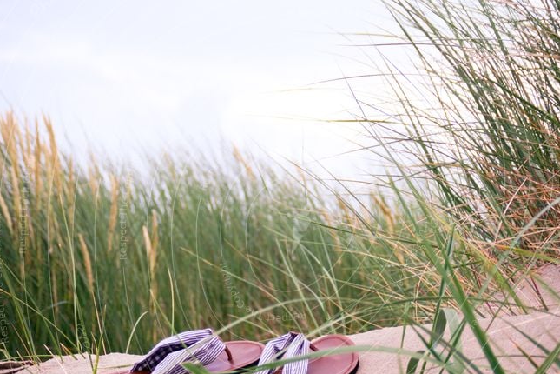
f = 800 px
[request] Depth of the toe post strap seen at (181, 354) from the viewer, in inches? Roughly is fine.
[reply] 36
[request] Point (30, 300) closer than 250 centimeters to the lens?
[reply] yep
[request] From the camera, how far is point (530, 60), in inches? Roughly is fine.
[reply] 41
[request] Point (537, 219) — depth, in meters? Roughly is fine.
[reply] 1.04
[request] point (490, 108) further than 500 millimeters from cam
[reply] yep
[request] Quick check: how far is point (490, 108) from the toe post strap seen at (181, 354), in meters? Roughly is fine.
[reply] 0.52
